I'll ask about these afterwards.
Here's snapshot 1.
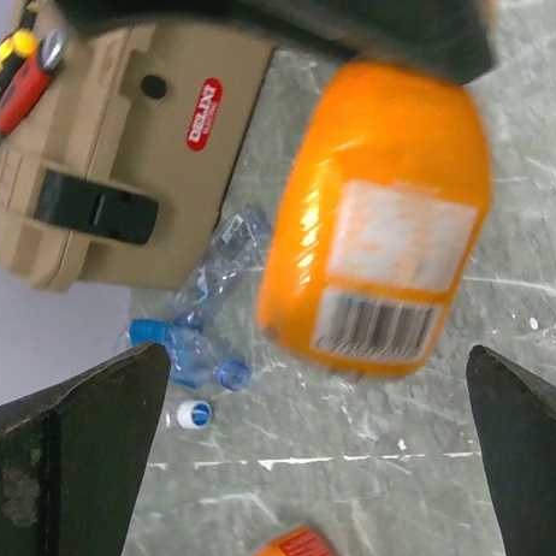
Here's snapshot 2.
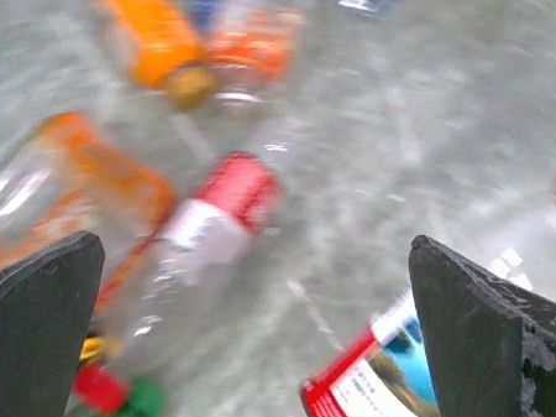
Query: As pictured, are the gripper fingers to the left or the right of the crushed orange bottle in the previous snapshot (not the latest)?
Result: Left.
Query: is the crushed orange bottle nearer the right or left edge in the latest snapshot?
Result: Left.
